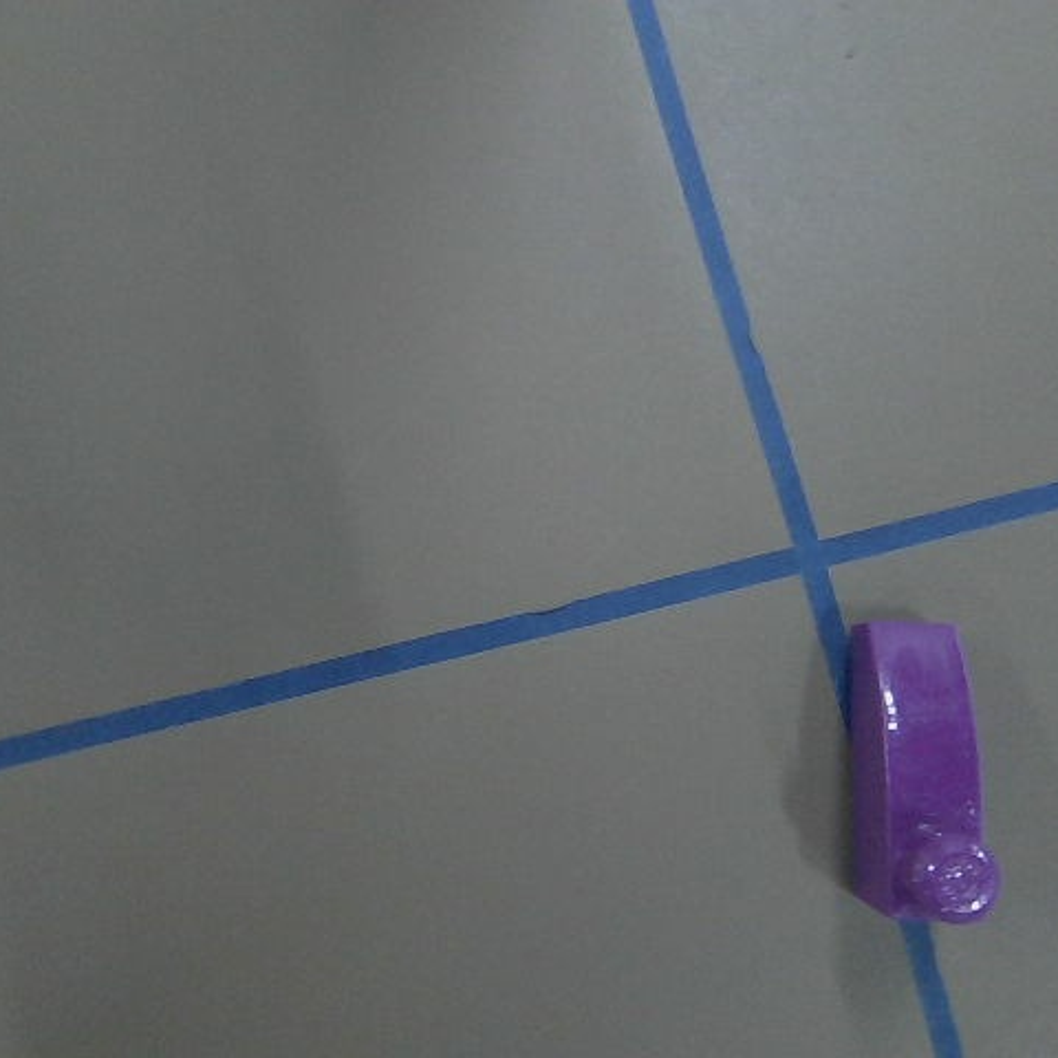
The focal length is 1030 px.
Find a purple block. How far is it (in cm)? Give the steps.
Position in the image: (924, 865)
Endpoints: (917, 625), (929, 920)
Apparent size = sqrt((929 - 917)**2 + (920 - 625)**2) = 295 px
True size ~ 9.3 cm
Distance = focal length * true size / apparent size = 1030 * 9.3 / 295 = 32.5 cm
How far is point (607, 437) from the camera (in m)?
0.377
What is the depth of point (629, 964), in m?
0.350
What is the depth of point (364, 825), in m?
0.354
